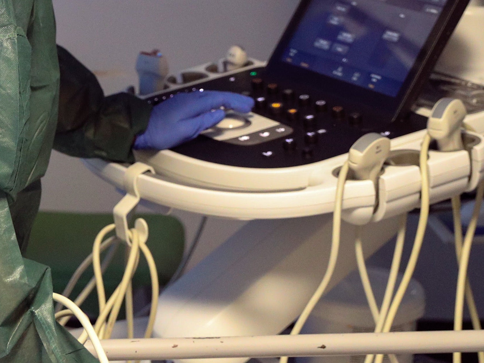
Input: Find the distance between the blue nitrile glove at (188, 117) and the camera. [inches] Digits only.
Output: 90.0
